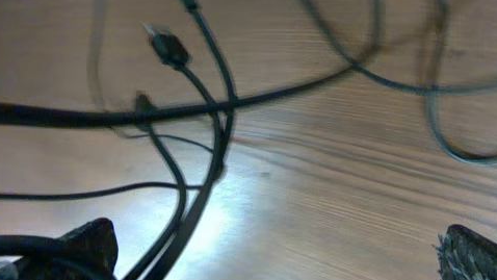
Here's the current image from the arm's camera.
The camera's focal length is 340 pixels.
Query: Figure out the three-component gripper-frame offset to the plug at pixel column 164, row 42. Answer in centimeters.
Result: Head 11.5 cm to the left, 0.1 cm up and 25.0 cm forward.
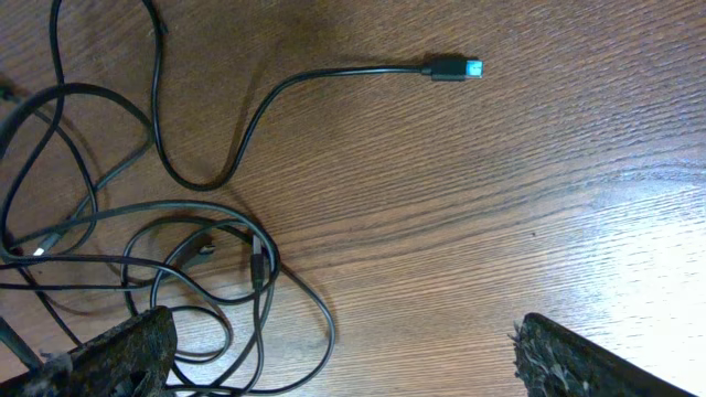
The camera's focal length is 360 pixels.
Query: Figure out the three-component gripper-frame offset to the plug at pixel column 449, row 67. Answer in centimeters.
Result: Head 4.6 cm to the right, 5.7 cm up and 10.6 cm forward.
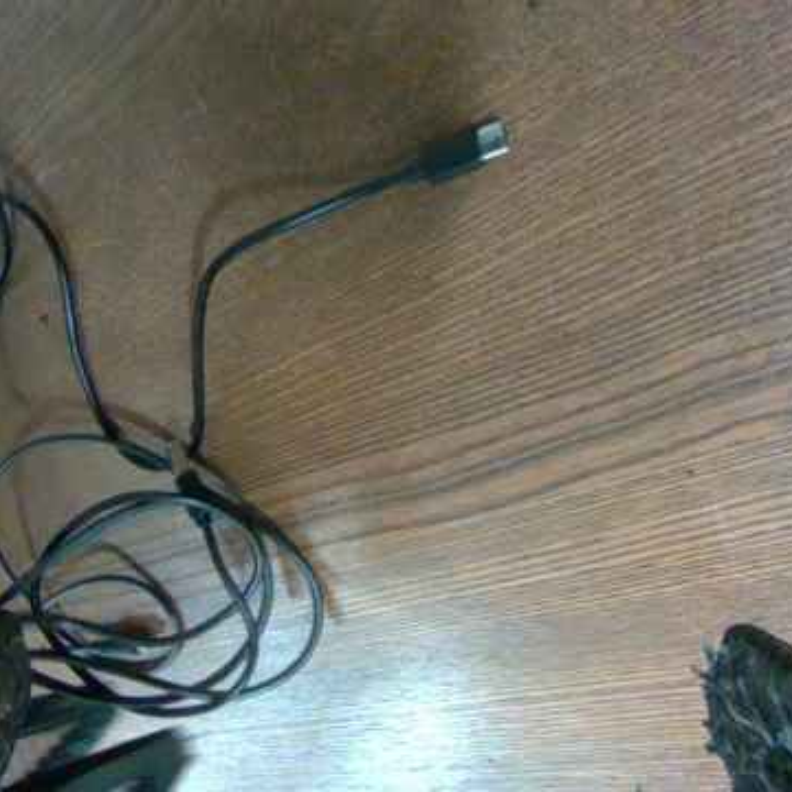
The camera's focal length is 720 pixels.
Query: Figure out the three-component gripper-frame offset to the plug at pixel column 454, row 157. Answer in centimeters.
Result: Head 2.0 cm to the right, 5.0 cm up and 12.9 cm forward.
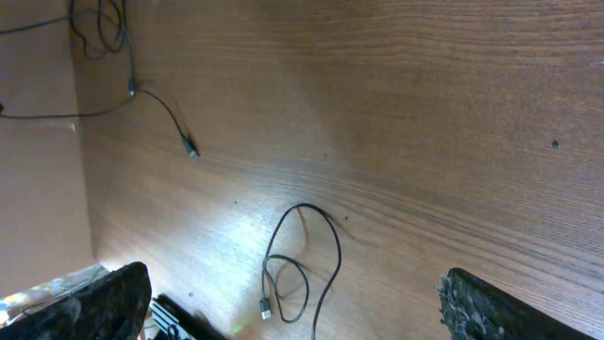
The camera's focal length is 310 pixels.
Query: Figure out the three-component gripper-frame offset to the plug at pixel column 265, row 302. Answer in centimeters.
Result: Head 5.2 cm to the left, 30.0 cm down and 26.1 cm forward.
